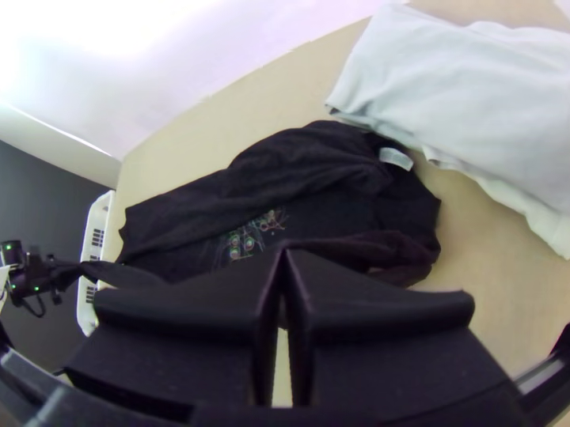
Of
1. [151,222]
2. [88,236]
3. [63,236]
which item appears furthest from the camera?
[63,236]

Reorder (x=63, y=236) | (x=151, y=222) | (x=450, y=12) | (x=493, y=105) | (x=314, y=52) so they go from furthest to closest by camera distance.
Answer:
1. (x=63, y=236)
2. (x=151, y=222)
3. (x=314, y=52)
4. (x=450, y=12)
5. (x=493, y=105)

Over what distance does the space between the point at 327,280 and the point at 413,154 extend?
261mm

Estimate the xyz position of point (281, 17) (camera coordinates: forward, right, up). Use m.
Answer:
(0.467, -0.008, 0.414)

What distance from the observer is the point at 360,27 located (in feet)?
1.164

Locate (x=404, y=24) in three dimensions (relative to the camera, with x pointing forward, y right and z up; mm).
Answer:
(216, 128, 197)

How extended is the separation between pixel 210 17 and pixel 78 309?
1.214m

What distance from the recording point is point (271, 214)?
1.194 feet

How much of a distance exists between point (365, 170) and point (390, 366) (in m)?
0.256

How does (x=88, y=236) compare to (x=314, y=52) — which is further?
(x=88, y=236)

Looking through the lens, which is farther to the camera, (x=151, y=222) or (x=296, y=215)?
(x=151, y=222)

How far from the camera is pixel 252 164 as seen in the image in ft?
1.203

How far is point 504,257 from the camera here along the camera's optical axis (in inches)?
7.53

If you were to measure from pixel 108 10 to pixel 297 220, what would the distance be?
63.4 centimetres

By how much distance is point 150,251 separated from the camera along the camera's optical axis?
0.528 meters

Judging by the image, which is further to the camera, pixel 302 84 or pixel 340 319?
pixel 302 84

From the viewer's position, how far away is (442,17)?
0.267 meters

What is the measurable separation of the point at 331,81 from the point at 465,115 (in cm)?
24.1

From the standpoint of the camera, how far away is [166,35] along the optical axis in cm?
50.0

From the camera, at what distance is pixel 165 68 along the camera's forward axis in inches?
23.90

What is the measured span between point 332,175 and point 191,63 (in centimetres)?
54.4

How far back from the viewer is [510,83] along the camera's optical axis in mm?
139

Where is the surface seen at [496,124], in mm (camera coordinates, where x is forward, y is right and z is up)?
(153, 163, 62)
